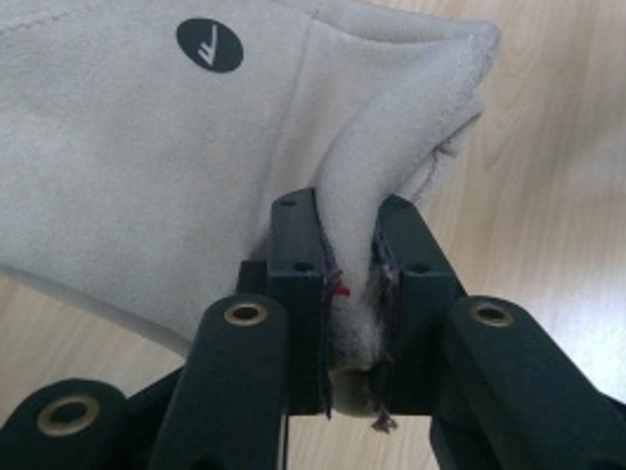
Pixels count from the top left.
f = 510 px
Query: i need the depth for the surface at <355, 27>
Result: 5.7 inches
Query: What's the camera depth reading for the surface at <372, 468>?
Result: 10.2 inches
Query: Which is farther out, the surface at <450, 376> or the surface at <431, 213>?
Result: the surface at <431, 213>
Query: In this picture, how far from the camera is the surface at <535, 147>?
Result: 12.9 inches
